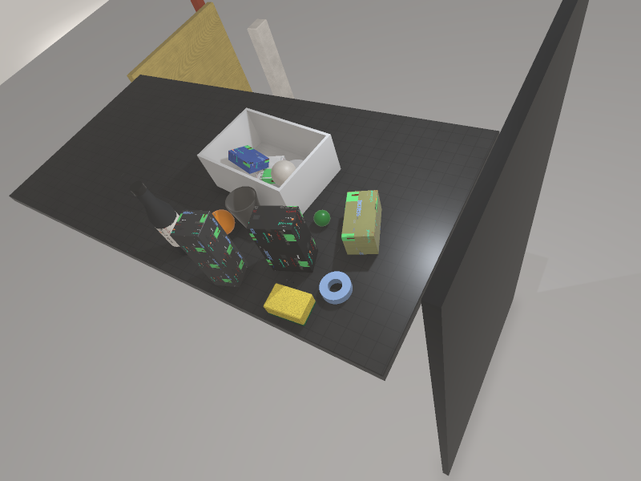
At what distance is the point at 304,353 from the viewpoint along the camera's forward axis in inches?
68.93

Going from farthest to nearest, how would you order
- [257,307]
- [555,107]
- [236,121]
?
[236,121] > [257,307] > [555,107]

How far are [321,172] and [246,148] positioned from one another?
0.242 meters

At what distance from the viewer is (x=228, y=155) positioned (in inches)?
44.39

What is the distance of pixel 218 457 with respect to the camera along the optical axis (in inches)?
62.88

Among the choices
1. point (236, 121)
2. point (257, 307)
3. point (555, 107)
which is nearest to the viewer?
point (555, 107)

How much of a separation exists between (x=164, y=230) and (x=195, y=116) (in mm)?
597

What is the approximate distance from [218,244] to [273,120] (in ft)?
1.361

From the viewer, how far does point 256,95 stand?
4.608 ft

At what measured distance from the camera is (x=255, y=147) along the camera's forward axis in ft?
4.067

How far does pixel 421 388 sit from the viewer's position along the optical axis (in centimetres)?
155.7

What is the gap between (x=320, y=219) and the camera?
3.216ft

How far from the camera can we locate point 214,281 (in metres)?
0.974

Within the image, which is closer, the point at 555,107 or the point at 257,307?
the point at 555,107

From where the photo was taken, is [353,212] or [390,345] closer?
[390,345]

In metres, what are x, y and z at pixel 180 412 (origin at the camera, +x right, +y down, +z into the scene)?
(-0.581, 0.714, 1.739)

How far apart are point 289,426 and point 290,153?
1.041 metres

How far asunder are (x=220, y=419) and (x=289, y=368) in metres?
0.336

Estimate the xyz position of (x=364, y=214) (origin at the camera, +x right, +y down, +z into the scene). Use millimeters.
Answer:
(97, -57, 909)

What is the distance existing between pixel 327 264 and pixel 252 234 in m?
0.190

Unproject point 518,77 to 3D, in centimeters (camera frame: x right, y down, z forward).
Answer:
(113.1, -93.0, 238.7)

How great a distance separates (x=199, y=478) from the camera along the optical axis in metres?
1.569
